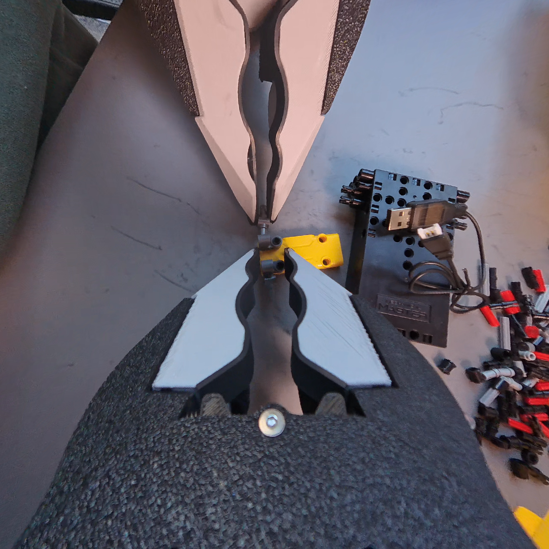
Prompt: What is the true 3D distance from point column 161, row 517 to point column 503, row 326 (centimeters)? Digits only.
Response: 21.4

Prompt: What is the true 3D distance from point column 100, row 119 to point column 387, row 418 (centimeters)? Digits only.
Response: 24.2

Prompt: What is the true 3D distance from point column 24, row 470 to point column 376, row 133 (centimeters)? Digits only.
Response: 32.0

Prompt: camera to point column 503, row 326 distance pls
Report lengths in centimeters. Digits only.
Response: 15.9

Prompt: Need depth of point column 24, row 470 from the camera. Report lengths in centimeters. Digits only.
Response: 13.2

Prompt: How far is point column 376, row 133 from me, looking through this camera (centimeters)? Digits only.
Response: 18.2

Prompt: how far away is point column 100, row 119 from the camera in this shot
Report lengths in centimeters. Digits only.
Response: 16.9

